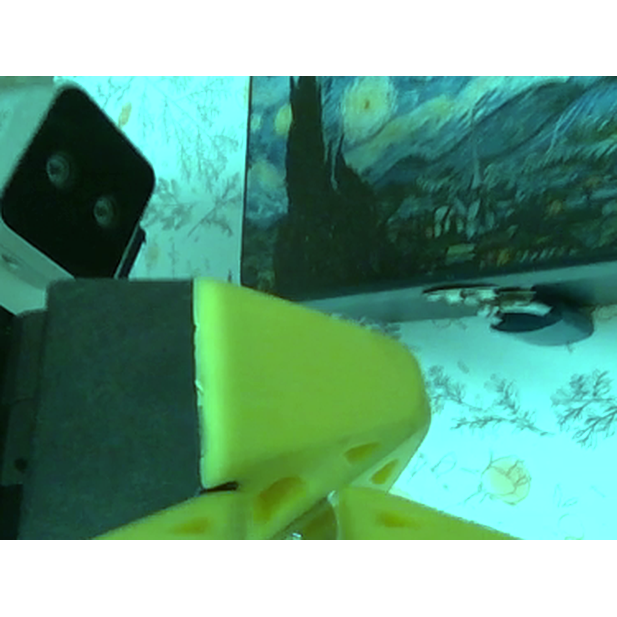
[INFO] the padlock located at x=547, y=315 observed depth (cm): 20.2
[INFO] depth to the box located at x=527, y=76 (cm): 16.3
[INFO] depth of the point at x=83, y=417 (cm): 10.0
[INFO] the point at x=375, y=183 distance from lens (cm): 19.6
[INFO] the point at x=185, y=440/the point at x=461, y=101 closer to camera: point at x=185, y=440
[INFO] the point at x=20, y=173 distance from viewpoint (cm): 14.0
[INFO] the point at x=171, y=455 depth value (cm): 9.1
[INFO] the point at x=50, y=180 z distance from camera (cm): 14.7
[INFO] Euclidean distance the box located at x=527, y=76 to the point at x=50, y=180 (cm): 12.1
